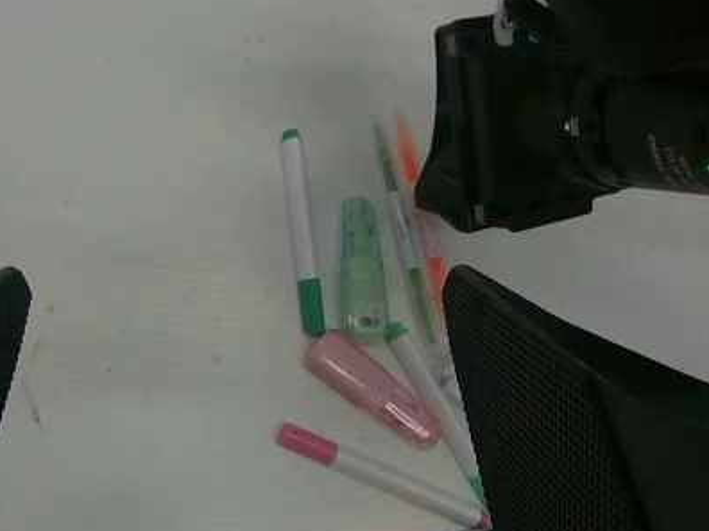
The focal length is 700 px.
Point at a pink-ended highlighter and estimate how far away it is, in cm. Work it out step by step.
Location: (339, 362)
Edge pixels: (315, 341), (434, 444)
Size in the image = √((434 − 315)² + (444 − 341)²) = 157 px
Actual size ≈ 8.6 cm
Distance = focal length × actual size / size in the image = 700 × 8.6 / 157 = 38.3 cm
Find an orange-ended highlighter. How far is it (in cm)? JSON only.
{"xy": [430, 249], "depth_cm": 41.9}
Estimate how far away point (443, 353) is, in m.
0.402
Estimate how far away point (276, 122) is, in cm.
42.9
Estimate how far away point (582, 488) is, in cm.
8.4
